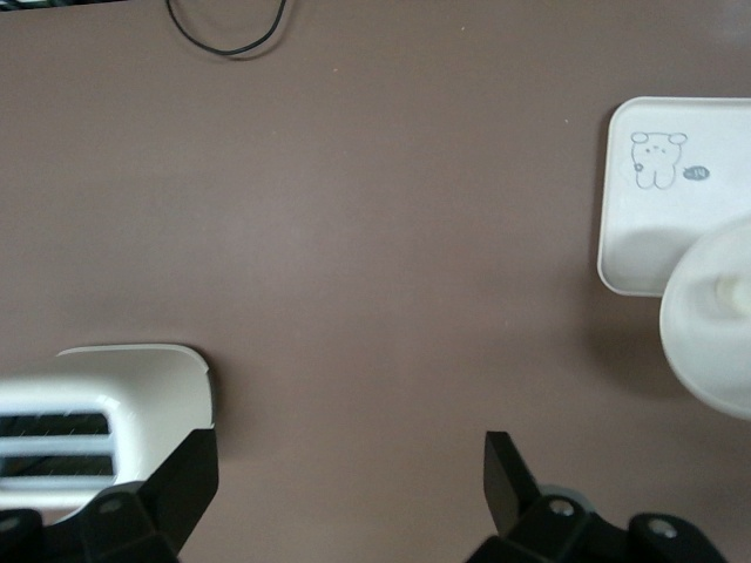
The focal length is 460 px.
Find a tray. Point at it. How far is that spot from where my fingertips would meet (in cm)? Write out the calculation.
Where the fingertips would meet: at (350, 458), depth ≈ 16.4 cm
Tray: at (678, 151), depth ≈ 50.8 cm
Forward = object depth - fingertip depth = 50.8 - 16.4 = 34.4 cm
Right of the fingertips ≈ 34.8 cm
Down from the fingertips ≈ -21.4 cm
Straight-line distance = sqrt(forward^2 + right^2 + down^2) = sqrt(34.4^2 + 34.8^2 + (-21.4)^2) = 53.4 cm
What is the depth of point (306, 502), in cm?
58.5
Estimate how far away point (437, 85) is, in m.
0.530
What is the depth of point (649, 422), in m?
0.538
